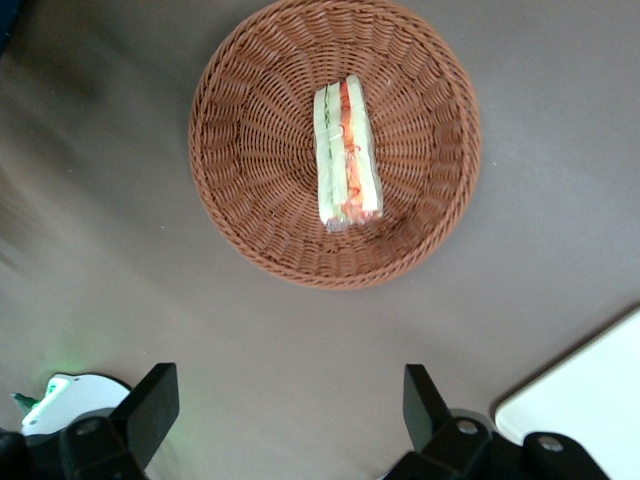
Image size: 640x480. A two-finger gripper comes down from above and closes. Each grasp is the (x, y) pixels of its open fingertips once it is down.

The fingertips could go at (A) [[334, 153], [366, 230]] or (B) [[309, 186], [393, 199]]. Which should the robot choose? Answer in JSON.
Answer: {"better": "B", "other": "slips"}

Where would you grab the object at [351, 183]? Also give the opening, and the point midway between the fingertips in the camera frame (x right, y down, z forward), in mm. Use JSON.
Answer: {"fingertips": [[299, 191], [391, 157]], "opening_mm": 89, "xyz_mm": [19, -63, 350]}

